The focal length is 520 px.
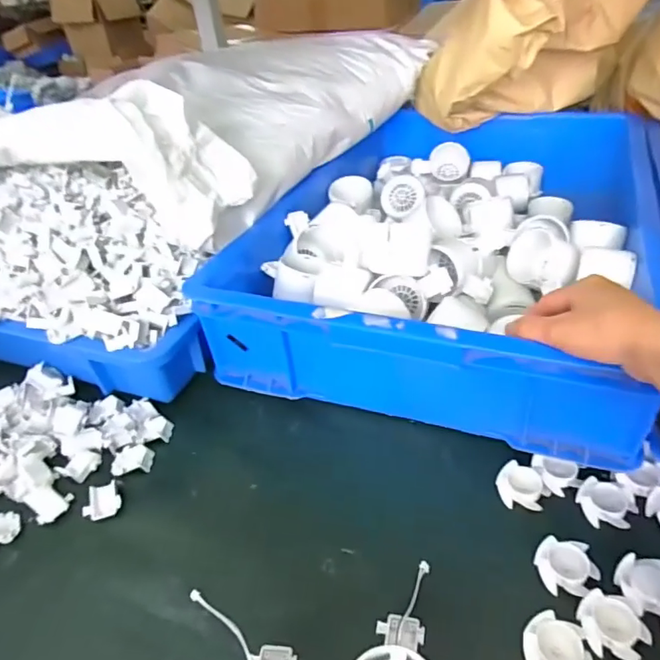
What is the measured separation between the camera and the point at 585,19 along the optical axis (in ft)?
2.271

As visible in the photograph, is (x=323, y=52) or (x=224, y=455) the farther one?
(x=323, y=52)

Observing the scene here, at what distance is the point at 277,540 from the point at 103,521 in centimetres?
14.6

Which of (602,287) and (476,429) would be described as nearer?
(602,287)

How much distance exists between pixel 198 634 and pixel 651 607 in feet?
0.995

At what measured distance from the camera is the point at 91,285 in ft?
1.717

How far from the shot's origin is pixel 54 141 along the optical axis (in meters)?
0.487

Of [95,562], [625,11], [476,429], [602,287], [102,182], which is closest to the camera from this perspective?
[602,287]

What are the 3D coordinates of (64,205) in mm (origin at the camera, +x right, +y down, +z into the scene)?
(-274, -129, 547)

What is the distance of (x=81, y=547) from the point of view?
1.360ft

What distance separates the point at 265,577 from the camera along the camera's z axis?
0.376 meters

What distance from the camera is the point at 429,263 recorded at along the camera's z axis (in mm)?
501

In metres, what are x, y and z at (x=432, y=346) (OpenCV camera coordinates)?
(0.081, 0.013, 0.403)

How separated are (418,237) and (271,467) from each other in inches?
9.96

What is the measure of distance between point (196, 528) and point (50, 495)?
134mm

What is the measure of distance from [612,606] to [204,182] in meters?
0.484

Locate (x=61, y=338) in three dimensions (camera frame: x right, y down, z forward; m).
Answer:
(-0.254, 0.009, 0.500)

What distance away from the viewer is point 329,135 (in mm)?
662

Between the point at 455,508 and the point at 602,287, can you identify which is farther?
the point at 455,508

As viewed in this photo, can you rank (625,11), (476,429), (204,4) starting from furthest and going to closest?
(204,4) → (625,11) → (476,429)

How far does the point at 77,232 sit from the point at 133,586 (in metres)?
0.340

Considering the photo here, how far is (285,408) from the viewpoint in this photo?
52.2 centimetres

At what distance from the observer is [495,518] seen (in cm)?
40.1
